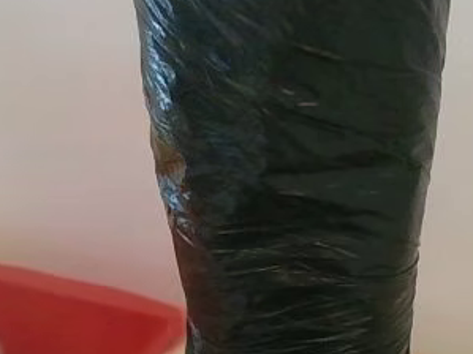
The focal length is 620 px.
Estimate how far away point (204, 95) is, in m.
0.081
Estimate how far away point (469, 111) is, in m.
0.299
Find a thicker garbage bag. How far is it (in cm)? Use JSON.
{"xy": [291, 13], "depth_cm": 7.3}
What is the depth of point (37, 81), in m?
0.431
